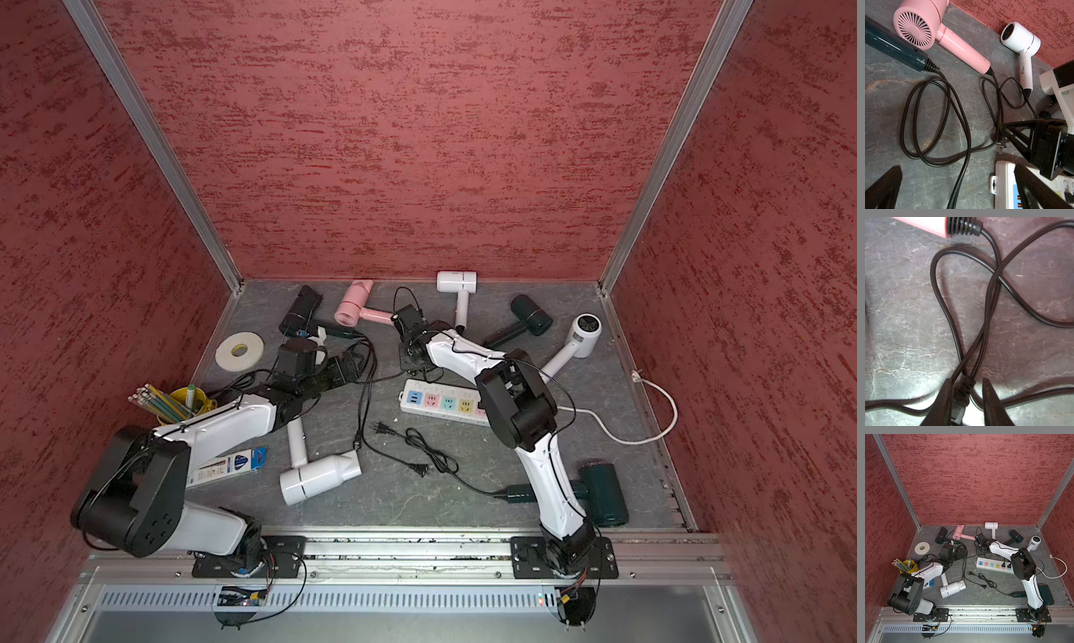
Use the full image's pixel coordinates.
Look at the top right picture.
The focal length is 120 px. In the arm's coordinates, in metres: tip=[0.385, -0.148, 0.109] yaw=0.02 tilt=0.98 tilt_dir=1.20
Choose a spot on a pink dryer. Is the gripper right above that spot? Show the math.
Pink dryer: pixel (918, 27)
Spot straight below the gripper: (926, 164)
Gap right in the image: about -0.045 m
Gap up in the image: about 0.186 m
Image right, in the arm's axes = (cos(yaw), sin(yaw)) = (cos(0.02), sin(0.02)) = (1.000, 0.020)
Image up, in the arm's axes = (-sin(yaw), cos(yaw)) = (-0.020, 1.000)
Move = gap right * image right + gap up * image up = -0.045 * (1.000, 0.020) + 0.186 * (-0.020, 1.000) = (-0.049, 0.185) m
Goal = tip + move = (0.385, -0.148) + (-0.049, 0.185) = (0.336, 0.037) m
Distance to move = sqrt((-0.049)^2 + 0.185^2) = 0.191 m
Lined up (within 0.02 m)? 0.191 >= 0.02, so no
